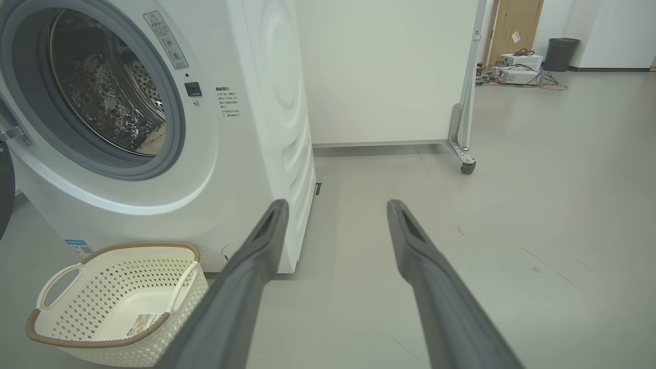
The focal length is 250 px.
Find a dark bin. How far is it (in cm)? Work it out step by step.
Position in the image: (564, 46)
Edges: (558, 71), (565, 38)
Size in pixels = √((565 - 558)² + (71 - 38)²) = 34 px
Real size ≈ 29.3 cm
Distance from the camera = focal length × real size / size in pixels = 250 × 29.3 / 34 = 215.4 cm
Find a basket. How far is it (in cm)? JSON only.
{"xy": [113, 321], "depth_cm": 57.6}
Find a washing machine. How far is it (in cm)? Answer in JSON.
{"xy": [156, 135], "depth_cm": 61.8}
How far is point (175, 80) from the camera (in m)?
0.395
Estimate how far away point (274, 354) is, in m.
0.510
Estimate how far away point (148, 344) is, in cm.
43.0
